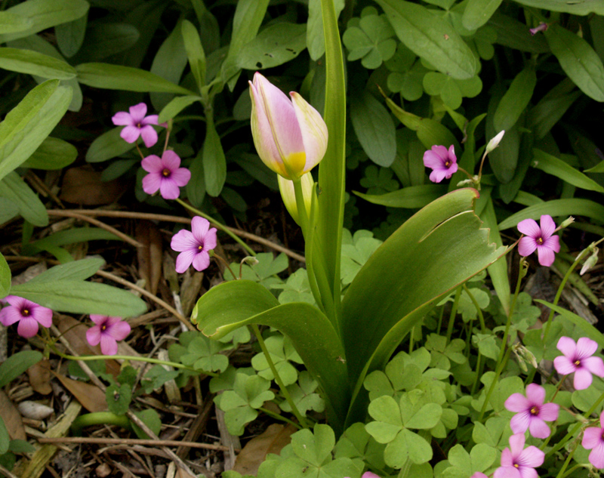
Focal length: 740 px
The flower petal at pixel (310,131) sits 33 cm from the camera.
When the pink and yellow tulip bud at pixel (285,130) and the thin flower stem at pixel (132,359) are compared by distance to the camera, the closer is the pink and yellow tulip bud.
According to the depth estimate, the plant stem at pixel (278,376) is 42 cm from the camera.
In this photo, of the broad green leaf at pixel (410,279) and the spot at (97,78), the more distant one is the spot at (97,78).
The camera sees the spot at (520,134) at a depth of 56 cm.
